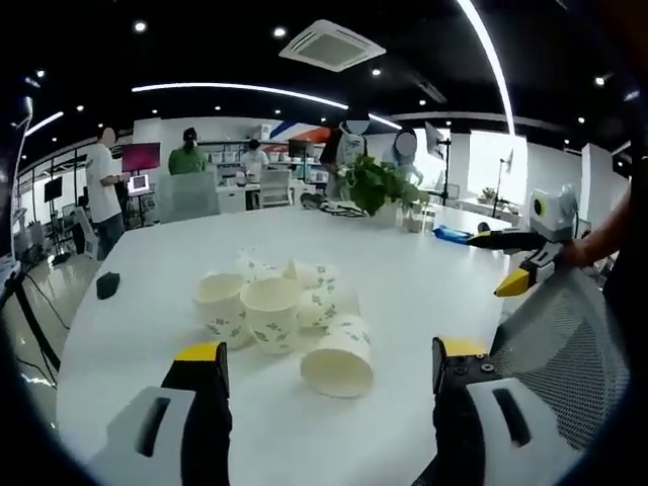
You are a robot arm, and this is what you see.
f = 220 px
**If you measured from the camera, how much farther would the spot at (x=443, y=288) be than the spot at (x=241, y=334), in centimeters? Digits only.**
17.6

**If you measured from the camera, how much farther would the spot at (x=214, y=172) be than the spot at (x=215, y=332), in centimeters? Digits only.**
117.0

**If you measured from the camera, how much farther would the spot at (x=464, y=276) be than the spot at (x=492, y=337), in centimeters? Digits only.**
21.2

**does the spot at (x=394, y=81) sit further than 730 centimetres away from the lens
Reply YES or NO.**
NO

